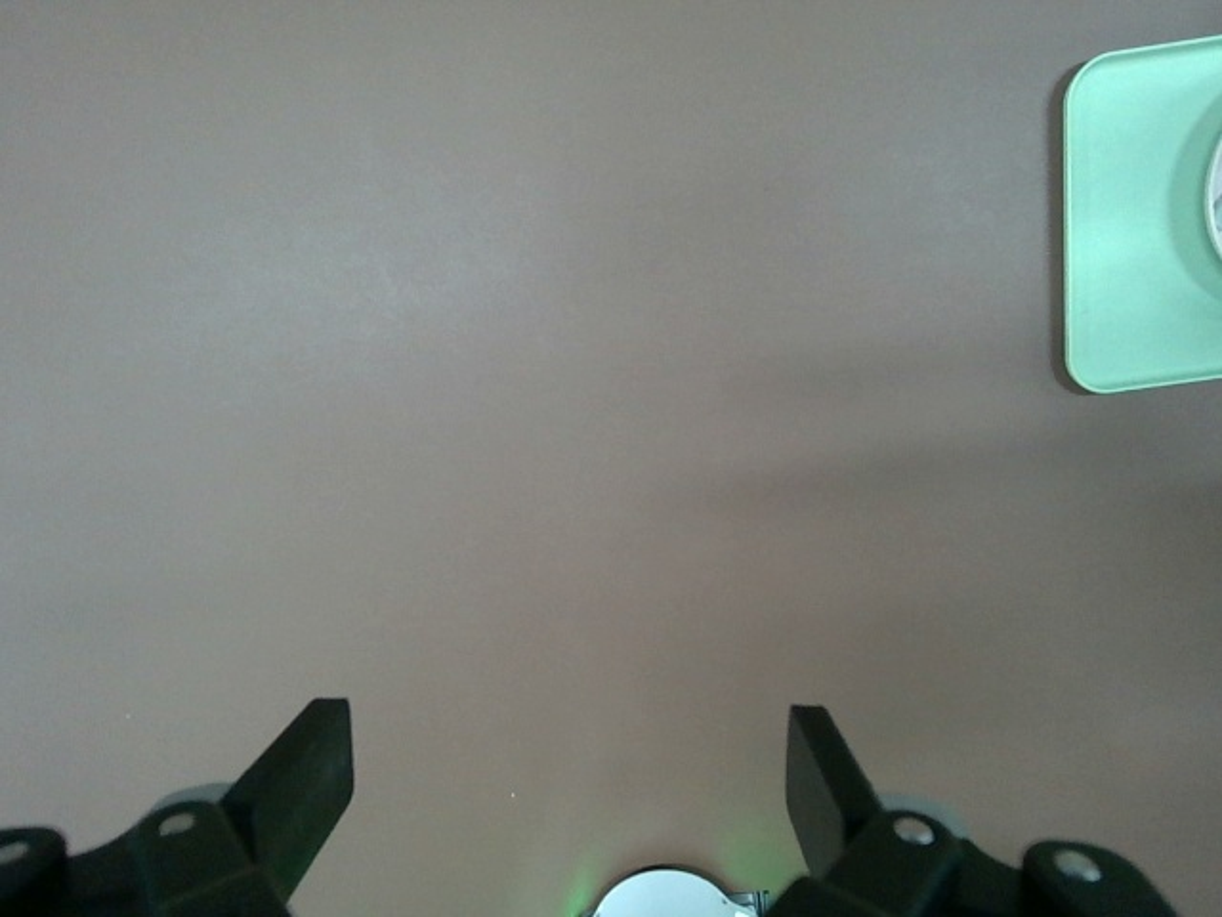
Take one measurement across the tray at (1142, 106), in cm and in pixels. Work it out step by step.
Real span: about 26.5 cm
Edges: (1142, 48), (1142, 386)
Span in pixels = 386 - 48 = 338 px
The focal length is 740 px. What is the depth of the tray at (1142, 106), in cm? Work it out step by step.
Distance from the camera = focal length * real span / span in pixels = 740 * 26.5 / 338 = 58.0 cm
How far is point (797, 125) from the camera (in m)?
0.588
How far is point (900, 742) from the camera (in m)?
0.693
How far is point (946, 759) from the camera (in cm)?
69.6
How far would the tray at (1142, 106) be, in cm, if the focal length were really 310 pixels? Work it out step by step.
Distance from the camera = focal length * real span / span in pixels = 310 * 26.5 / 338 = 24.3 cm
